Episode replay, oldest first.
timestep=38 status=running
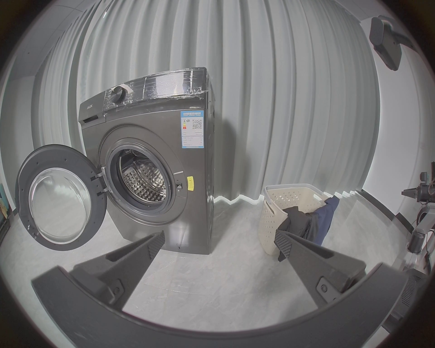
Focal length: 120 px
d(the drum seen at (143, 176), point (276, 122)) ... 108.7 cm.
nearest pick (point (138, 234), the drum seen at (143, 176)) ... Point (138, 234).
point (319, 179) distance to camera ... 104.3 cm.
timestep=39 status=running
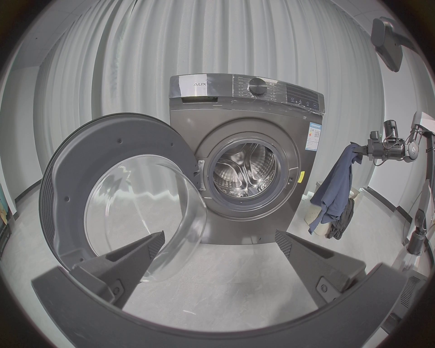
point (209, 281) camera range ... 45.7 cm.
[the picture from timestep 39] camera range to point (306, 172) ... 44.3 cm.
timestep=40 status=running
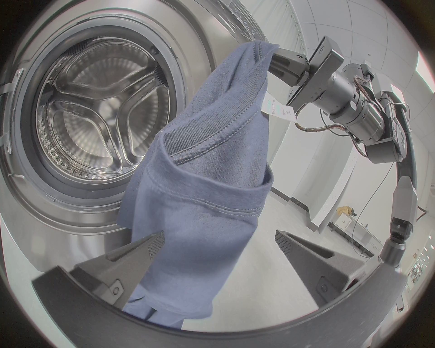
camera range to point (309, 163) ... 186.5 cm.
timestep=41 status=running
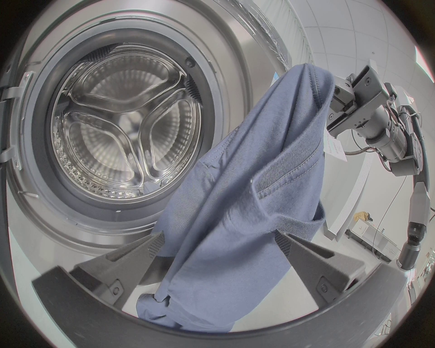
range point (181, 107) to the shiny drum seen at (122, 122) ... 22.1 cm.
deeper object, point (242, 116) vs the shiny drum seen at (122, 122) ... The shiny drum seen at (122, 122).
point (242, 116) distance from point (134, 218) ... 29.3 cm.
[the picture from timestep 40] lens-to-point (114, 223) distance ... 19.6 cm.
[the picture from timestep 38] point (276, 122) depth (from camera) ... 84.2 cm.
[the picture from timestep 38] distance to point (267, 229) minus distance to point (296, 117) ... -23.9 cm.
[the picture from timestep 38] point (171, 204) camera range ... 44.9 cm.
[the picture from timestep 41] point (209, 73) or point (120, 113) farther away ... Point (120, 113).
